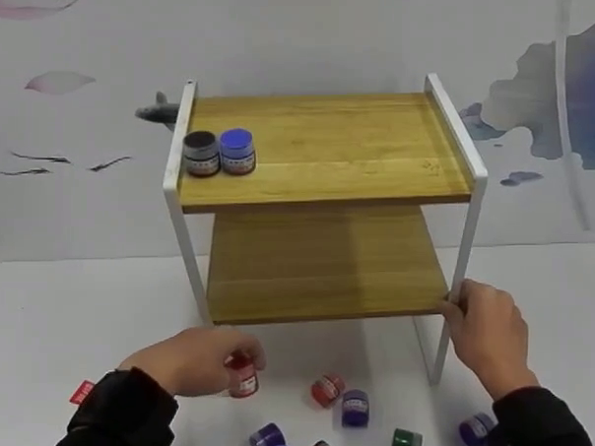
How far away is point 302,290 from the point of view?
0.629m

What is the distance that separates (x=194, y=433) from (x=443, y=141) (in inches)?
18.55

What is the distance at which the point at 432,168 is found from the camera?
0.515m

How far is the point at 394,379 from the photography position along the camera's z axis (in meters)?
0.722

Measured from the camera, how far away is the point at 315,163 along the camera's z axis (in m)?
0.528

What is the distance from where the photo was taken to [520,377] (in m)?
0.465

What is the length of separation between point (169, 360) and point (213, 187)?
163 mm

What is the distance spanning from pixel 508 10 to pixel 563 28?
80 millimetres

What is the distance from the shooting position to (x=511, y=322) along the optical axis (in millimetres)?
517

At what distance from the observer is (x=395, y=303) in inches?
24.10

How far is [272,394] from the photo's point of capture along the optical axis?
0.702 metres

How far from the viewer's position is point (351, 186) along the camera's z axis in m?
0.497

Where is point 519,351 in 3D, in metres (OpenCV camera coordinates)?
(0.219, 0.127, 0.502)

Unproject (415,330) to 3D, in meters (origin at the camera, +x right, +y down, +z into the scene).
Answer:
(0.179, 0.163, 0.782)

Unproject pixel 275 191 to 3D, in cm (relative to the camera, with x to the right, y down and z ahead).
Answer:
(-2.0, -3.0, 49.5)
